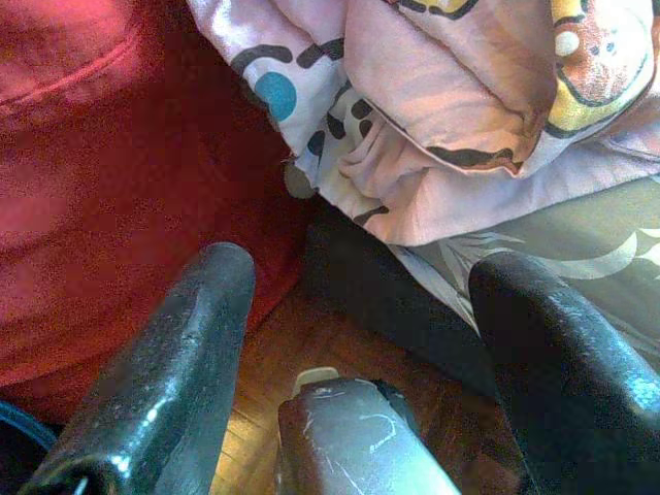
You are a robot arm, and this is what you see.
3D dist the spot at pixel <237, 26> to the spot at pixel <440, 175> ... 143 millimeters
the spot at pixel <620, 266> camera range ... 258 millimeters
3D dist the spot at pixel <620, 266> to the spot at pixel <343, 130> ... 197 millimeters
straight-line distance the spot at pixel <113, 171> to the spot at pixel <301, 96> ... 143 millimeters
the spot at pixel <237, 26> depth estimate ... 236 millimeters
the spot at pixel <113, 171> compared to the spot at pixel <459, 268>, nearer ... the spot at pixel <113, 171>
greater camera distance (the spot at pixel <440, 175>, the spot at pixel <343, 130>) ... the spot at pixel <343, 130>
